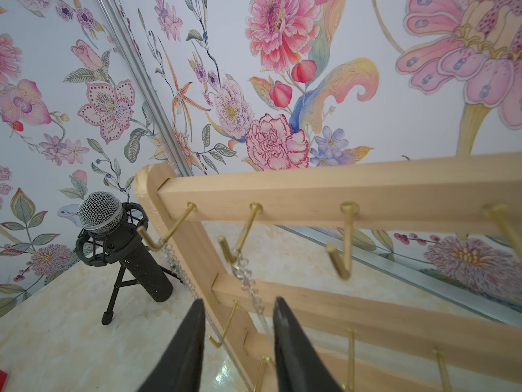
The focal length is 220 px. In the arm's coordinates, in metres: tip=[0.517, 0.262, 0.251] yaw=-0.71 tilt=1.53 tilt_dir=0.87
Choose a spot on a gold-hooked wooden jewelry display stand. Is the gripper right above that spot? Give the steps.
Gold-hooked wooden jewelry display stand: pixel (448, 195)
Where the gripper would land: below the image
Gap right in the image ≈ 0.080 m
Gap up in the image ≈ 0.001 m
Image right, in the arm's axes = (cos(yaw), sin(yaw)) = (cos(-0.71), sin(-0.71)) = (0.758, -0.652)
Image up, in the arm's axes = (-sin(yaw), cos(yaw)) = (0.652, 0.758)
Move = gap right × image right + gap up × image up = 0.080 × (0.758, -0.652) + 0.001 × (0.652, 0.758) = (0.061, -0.051) m
Goal = tip + move = (0.517, 0.262) + (0.061, -0.051) = (0.578, 0.211) m
Distance to move = √(0.061² + (-0.051)²) = 0.080 m
Lined up (within 0.02 m)? 0.080 ≥ 0.02, so no
